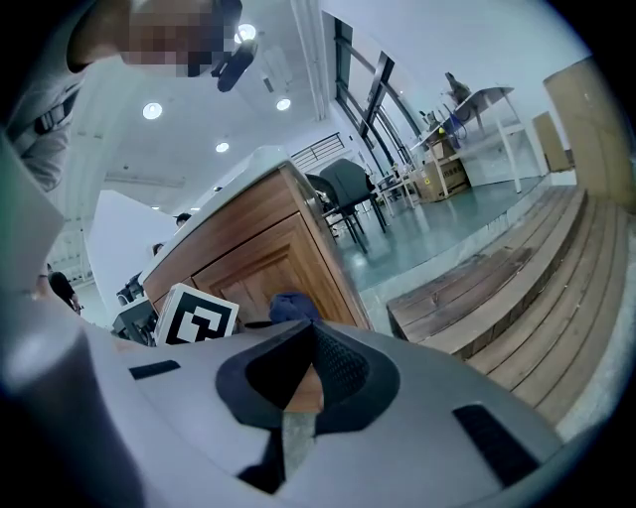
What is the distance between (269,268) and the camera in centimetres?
24.7

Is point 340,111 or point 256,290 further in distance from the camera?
point 340,111

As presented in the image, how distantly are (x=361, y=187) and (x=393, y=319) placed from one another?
3.713 ft

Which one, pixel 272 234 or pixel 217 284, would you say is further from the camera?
pixel 217 284

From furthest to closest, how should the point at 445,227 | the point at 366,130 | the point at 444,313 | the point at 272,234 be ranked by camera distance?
the point at 366,130 → the point at 445,227 → the point at 444,313 → the point at 272,234

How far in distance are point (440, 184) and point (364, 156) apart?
12.304ft

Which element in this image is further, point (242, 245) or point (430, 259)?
point (430, 259)

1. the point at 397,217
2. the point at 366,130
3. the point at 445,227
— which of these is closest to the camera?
the point at 445,227

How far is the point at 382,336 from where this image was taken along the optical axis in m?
0.07

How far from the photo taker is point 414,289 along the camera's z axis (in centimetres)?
60.2

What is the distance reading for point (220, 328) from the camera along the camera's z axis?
123 millimetres

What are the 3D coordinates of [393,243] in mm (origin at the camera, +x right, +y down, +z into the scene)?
(560, -43, 1014)

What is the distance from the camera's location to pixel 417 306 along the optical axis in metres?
0.50

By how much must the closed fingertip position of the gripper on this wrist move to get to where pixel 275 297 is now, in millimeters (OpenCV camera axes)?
(-58, 25, 127)

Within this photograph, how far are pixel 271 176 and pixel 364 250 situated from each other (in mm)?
1027

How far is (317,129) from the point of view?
5.10 metres

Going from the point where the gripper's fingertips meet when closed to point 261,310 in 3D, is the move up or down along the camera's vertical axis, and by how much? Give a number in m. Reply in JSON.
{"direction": "down", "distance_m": 0.063}

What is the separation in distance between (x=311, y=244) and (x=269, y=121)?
6.53 meters

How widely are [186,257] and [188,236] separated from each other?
47 millimetres

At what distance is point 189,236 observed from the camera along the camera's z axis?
24.8 centimetres

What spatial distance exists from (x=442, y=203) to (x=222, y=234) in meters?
1.99

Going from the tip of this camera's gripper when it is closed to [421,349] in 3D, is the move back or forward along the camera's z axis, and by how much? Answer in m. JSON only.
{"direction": "back", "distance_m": 0.053}

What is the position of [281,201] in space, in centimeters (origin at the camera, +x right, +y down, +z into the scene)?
(-5.1, -7.2, 21.7)

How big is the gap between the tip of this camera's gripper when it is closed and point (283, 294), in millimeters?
143

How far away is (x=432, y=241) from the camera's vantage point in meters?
0.72

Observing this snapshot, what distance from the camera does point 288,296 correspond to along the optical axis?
236mm

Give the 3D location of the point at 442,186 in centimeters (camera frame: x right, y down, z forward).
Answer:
(155.9, -78.0, 143.3)
